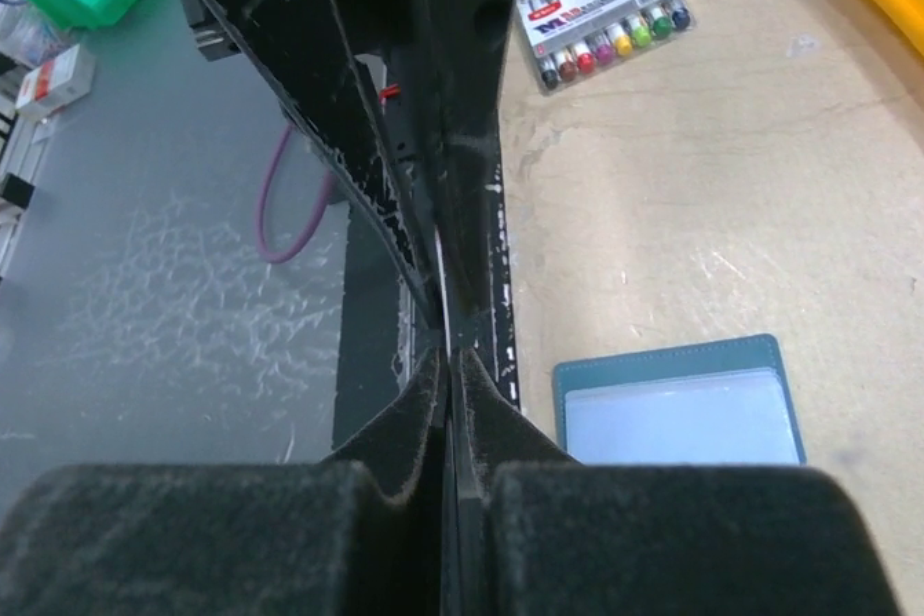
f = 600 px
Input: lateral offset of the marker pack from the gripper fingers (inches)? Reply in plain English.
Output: Should be 3.8 inches right.
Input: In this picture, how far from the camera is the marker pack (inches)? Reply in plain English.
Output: 15.1 inches or so.
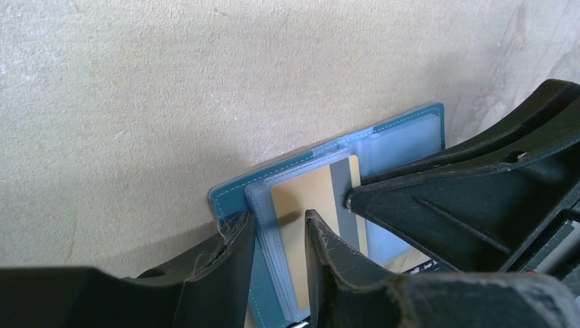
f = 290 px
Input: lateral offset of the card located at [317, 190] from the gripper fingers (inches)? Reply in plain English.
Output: Should be 0.8 inches right.
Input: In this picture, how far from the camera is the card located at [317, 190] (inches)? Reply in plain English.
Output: 6.5 inches or so.
